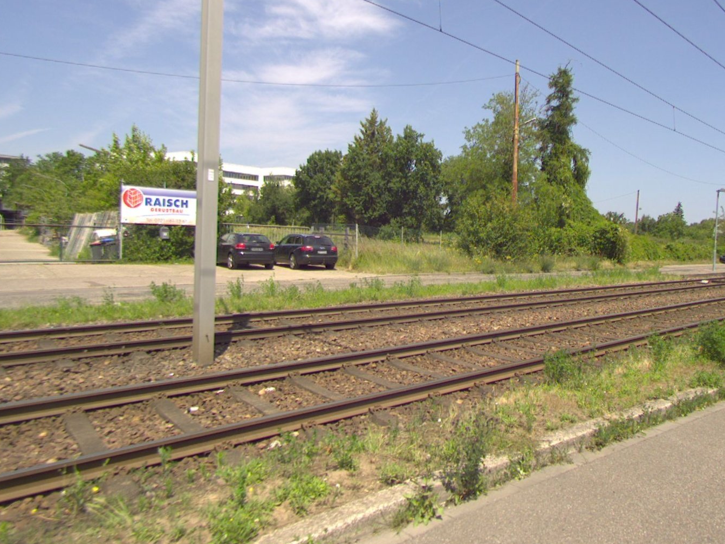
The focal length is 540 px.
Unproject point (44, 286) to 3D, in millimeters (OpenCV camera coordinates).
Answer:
(-8241, 341, 14616)

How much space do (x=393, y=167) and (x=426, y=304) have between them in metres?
55.4

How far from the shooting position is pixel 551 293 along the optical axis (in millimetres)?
15348

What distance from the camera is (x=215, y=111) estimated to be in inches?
250

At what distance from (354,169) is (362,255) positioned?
46.1m

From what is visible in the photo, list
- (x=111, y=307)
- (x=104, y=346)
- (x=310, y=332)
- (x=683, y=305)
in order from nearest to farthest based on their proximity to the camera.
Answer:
(x=104, y=346), (x=310, y=332), (x=111, y=307), (x=683, y=305)

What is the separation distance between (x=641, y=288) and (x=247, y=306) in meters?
14.1

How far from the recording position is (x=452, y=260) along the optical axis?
84.2ft

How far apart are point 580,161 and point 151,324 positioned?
46696 mm

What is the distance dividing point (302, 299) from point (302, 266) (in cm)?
1242

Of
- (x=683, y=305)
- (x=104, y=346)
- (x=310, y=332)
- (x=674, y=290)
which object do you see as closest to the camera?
(x=104, y=346)

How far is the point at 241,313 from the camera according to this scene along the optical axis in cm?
957

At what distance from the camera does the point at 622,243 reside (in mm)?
34981

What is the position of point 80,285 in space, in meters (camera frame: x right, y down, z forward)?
(-7.61, 0.33, 15.14)

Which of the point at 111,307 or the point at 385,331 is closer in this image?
the point at 385,331

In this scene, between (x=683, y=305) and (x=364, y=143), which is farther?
(x=364, y=143)

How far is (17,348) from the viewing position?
7201mm

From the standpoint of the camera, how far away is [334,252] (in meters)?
22.2

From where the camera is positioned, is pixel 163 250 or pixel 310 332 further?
pixel 163 250

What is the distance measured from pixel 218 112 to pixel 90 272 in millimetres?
13391

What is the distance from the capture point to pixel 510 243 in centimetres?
2741

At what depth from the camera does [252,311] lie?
1055cm

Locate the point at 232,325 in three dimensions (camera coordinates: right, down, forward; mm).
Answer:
(-2165, 857, 9263)
